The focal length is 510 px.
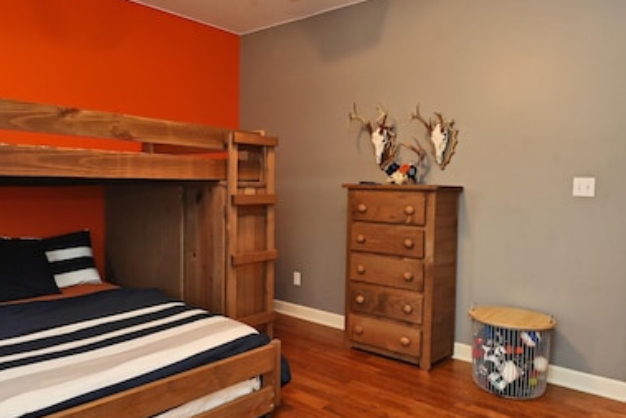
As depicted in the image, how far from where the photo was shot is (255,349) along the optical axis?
2.43 metres

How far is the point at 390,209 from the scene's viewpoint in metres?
3.29

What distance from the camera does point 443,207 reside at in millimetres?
3249

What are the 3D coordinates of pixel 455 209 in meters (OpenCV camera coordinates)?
(0.94, 0.00, 3.39)

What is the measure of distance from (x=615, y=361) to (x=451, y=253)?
1065 mm

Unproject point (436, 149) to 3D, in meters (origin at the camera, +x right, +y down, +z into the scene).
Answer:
(0.85, -0.41, 3.49)

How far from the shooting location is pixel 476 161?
11.0ft

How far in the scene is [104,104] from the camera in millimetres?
3702

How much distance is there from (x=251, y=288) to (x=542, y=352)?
1.72 metres

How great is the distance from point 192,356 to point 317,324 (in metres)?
2.09

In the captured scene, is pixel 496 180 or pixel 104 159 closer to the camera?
pixel 104 159

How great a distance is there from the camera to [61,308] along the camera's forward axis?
2684 millimetres

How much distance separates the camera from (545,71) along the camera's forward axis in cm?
307

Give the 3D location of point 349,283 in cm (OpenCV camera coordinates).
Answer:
(25, 51, 351)

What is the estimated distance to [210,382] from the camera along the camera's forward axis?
218cm

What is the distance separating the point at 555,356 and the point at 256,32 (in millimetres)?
3502

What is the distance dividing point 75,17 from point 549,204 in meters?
3.39

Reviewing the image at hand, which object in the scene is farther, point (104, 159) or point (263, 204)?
point (263, 204)

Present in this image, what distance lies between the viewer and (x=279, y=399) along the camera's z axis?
2.62m

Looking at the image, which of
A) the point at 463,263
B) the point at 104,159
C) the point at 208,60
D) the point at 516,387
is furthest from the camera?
the point at 208,60

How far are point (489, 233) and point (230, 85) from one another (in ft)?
8.80

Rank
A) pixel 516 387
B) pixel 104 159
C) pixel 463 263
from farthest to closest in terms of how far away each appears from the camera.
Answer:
1. pixel 463 263
2. pixel 516 387
3. pixel 104 159

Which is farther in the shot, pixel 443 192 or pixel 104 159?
pixel 443 192
